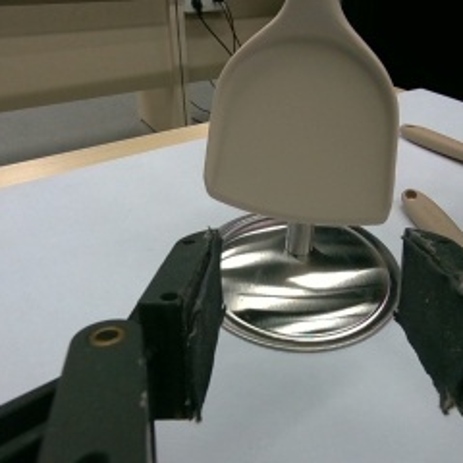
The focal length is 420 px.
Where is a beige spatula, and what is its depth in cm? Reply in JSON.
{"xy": [301, 143], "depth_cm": 19.2}
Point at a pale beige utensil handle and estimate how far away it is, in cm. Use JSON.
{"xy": [421, 136], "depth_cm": 47.0}
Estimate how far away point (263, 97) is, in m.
0.188
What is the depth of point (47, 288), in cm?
27.3
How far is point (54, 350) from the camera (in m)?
0.235
